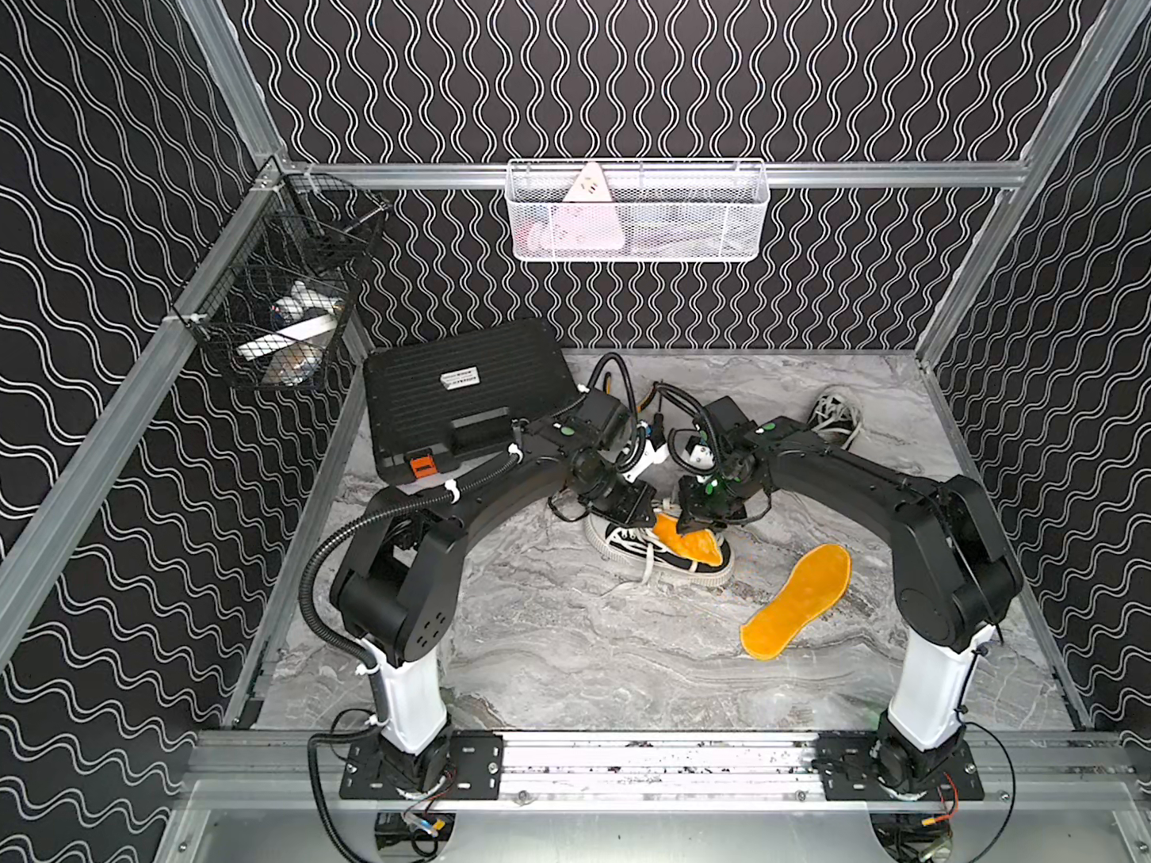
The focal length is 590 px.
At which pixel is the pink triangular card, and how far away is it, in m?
(574, 228), 0.896 m
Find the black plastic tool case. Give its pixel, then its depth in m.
(430, 404), 1.057 m
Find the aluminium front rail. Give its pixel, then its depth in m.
(246, 773), 0.762 m
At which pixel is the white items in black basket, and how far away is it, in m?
(292, 355), 0.839 m
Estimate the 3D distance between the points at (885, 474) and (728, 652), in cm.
41.4
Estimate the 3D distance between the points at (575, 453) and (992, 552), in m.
0.406
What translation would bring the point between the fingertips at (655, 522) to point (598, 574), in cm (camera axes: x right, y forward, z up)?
-8.6, 5.3, -9.0
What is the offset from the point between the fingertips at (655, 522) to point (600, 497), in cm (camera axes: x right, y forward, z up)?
-7.9, -10.2, 5.2
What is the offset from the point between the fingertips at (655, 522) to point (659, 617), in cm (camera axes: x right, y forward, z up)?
0.5, 0.9, -14.4
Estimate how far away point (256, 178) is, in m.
0.909
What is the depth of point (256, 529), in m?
0.914
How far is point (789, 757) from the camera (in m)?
0.771
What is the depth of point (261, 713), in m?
0.805
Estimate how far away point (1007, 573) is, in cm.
52.1
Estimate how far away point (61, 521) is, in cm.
54.5
